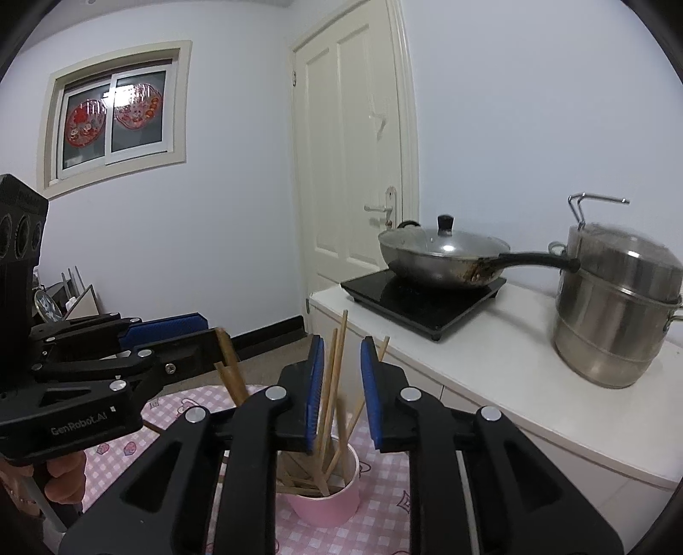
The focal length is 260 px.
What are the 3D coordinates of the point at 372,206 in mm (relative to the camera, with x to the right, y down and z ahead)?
(126, -288, 1034)

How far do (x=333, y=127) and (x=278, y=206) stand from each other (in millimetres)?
657

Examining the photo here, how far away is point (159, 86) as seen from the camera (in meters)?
1.004

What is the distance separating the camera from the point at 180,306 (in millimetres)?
1417

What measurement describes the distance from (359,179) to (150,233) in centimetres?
119.7

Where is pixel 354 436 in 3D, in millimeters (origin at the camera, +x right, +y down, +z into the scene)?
(21, 234, 339)

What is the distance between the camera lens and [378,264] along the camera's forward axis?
1.170 metres

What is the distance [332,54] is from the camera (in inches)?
39.83

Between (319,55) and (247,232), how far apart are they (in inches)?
46.18

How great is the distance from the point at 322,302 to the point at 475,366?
378mm

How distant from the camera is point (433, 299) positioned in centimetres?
52.5

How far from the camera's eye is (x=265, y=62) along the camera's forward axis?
1257mm

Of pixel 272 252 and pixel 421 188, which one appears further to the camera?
pixel 272 252

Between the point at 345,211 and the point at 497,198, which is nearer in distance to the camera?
the point at 497,198

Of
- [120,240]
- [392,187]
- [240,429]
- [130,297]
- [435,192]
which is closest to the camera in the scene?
[240,429]

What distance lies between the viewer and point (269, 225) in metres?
1.638

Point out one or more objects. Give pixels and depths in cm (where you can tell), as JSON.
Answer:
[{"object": "white door", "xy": [350, 171], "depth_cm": 116.0}, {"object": "lidded wok", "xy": [444, 256], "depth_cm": 45.5}, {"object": "steel steamer pot", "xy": [619, 308]}, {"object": "white counter", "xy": [491, 376], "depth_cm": 34.4}, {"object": "window", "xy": [115, 115]}, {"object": "black induction hob", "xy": [423, 299], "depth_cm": 52.8}]

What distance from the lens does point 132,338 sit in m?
0.116
